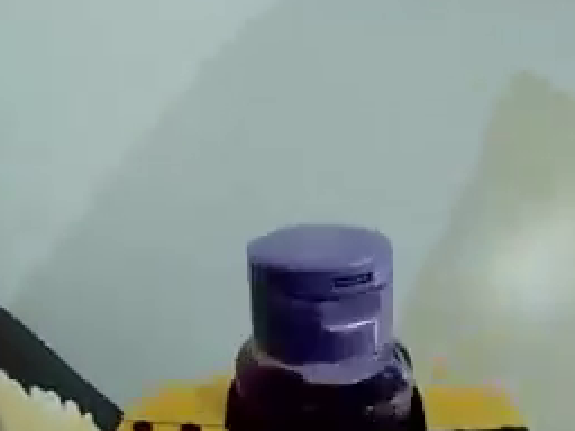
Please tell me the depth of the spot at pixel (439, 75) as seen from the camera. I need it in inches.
The spot at pixel (439, 75) sits about 33.1 in away.

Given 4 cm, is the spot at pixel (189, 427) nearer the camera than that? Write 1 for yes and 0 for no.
0

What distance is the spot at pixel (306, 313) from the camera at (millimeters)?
Approximately 84 mm.

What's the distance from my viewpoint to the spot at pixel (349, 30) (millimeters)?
About 885 mm.

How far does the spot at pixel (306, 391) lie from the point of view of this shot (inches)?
3.3 in.

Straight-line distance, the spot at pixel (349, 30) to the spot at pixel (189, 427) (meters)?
0.908 m

